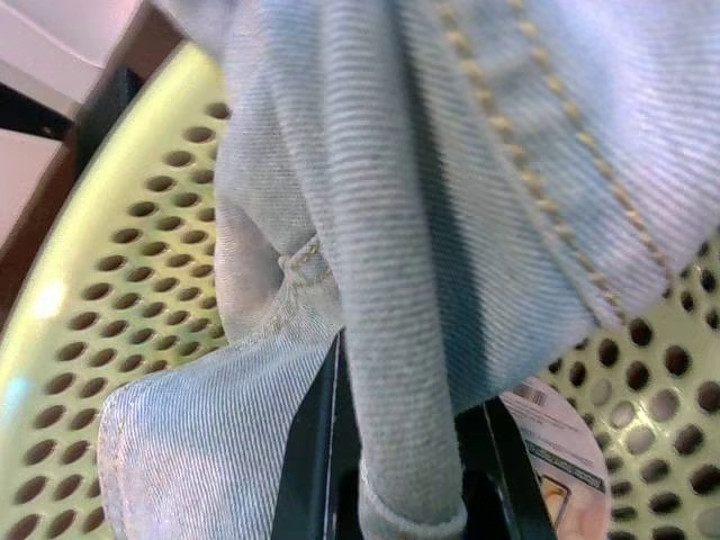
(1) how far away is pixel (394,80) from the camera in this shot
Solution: ~6.1 centimeters.
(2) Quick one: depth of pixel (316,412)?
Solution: ~7.5 centimeters.
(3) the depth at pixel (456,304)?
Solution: ~6.8 centimeters.
